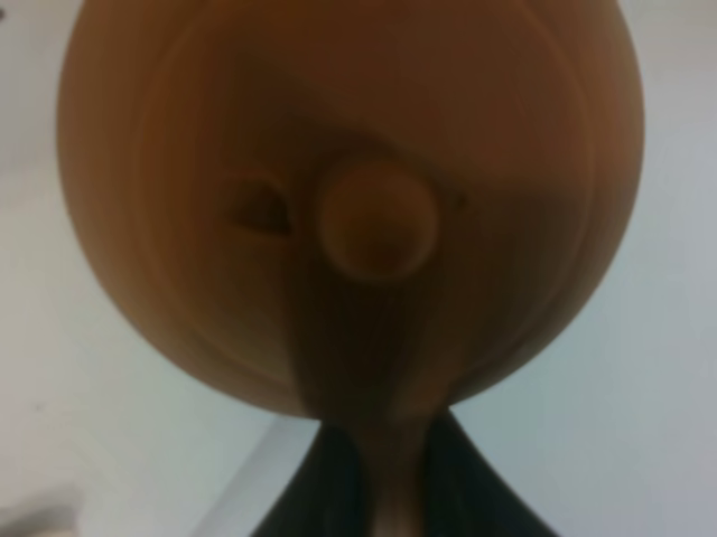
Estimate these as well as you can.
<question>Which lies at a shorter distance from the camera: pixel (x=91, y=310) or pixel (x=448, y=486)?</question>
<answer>Pixel (x=448, y=486), it seems.</answer>
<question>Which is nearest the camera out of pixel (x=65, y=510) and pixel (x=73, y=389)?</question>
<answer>Pixel (x=73, y=389), it seems.</answer>
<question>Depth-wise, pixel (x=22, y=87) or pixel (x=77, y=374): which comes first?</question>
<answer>Looks like pixel (x=22, y=87).</answer>
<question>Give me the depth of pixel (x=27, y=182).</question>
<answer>Depth: 6.8 inches.</answer>
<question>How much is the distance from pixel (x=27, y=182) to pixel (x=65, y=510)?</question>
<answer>roughly 10.0 inches</answer>
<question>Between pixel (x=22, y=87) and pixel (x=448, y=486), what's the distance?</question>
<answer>Close to 4.9 inches.</answer>
